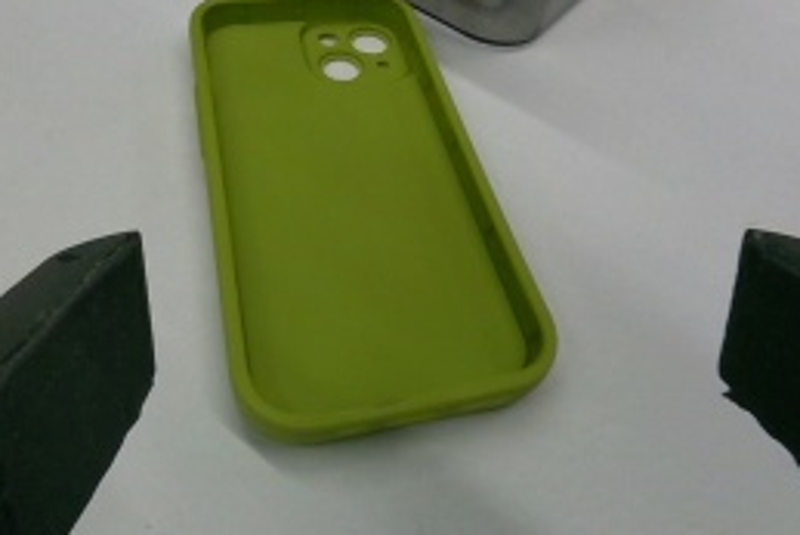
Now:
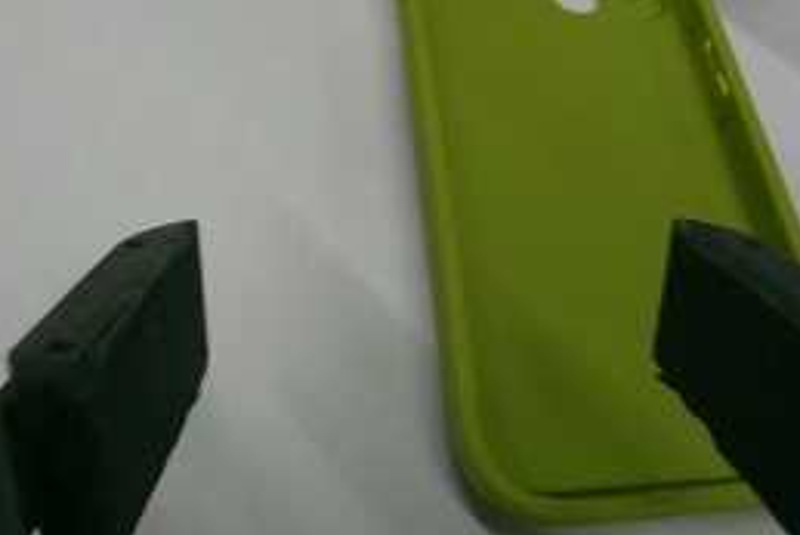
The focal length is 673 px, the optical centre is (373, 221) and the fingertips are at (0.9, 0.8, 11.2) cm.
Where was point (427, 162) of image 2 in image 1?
[212, 192]
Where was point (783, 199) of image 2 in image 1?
[490, 198]
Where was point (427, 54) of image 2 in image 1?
[212, 114]
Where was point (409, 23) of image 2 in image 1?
[200, 98]
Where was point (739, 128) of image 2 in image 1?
[459, 151]
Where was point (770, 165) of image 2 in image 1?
[481, 175]
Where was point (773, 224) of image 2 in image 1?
[486, 217]
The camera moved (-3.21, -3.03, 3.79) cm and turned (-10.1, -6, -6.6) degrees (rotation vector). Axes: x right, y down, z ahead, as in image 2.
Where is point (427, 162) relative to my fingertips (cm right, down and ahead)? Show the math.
In image 1: (212, 192)
Lens distortion: small
Corrected for the turn = (212, 192) rotated by (10.1, 6, 6.6) degrees = (293, 58)
Parallax in x = 293 - 427 = -134 px
Pixels from centre = 293 - 373 = -80 px
Depth = (focal length · move right - pixels from centre · move ahead) / parallax = (673 · (-3.21) - (-80) · 3.79) / (-134) = (-2160.33 - (-303.2)) / (-134) = -1857.13 / (-134) = 13.9 cm
Right of the camera = (x - centre x) · depth / focal length = (427 - 373) · 13.9 / 673 = 1.1 cm
Down from the camera = (y - centre y) · depth / focal length = (162 - 221) · 13.9 / 673 = -1.2 cm
Offset = (right, down, depth) - fingertips = (1.1, -1.2, 13.9) - (0.9, 0.8, 11.2) = (0.2, -2.0, 2.7) cm
Between the fingers? no
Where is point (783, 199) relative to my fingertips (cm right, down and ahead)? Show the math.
In image 1: (490, 198)
Lens distortion: small
Corrected for the turn = (490, 198) rotated by (10.1, 6, 6.6) degrees = (576, 94)
Parallax in x = 576 - 783 = -207 px
Pixels from centre = 576 - 373 = 203 px
Depth = (focal length · move right - pixels from centre · move ahead) / parallax = (673 · (-3.21) - 203 · 3.79) / (-207) = (-2160.33 - 769.37) / (-207) = -2929.7 / (-207) = 14.2 cm
Right of the camera = (x - centre x) · depth / focal length = (783 - 373) · 14.2 / 673 = 8.7 cm
Down from the camera = (y - centre y) · depth / focal length = (199 - 221) · 14.2 / 673 = -0.5 cm
Offset = (right, down, depth) - fingertips = (8.7, -0.5, 14.2) - (0.9, 0.8, 11.2) = (7.8, -1.3, 3.0) cm
Between the fingers? no
